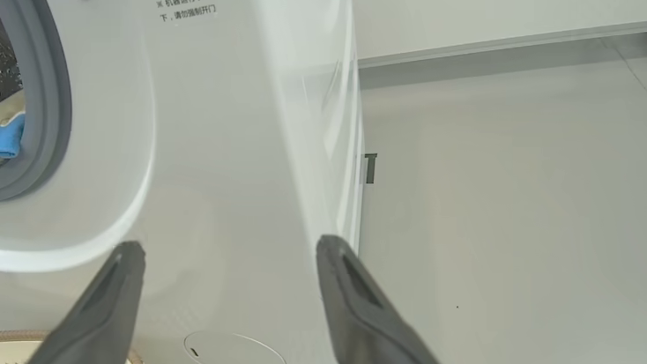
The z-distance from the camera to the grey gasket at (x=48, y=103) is 9.7 in.
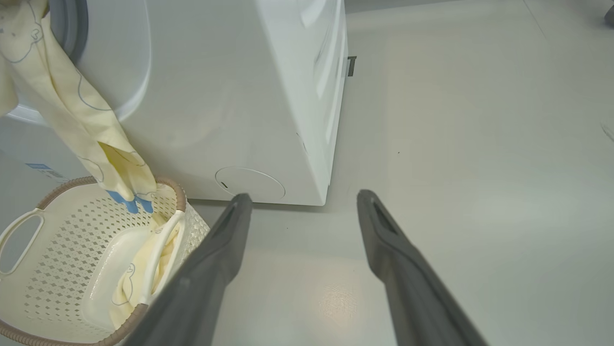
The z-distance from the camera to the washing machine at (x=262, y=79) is 8.3 in.
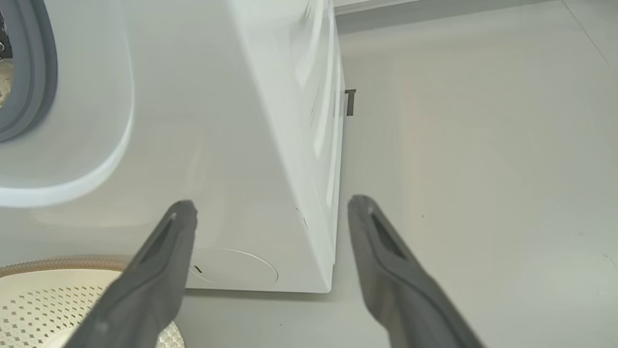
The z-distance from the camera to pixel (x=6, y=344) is 17.0 in.
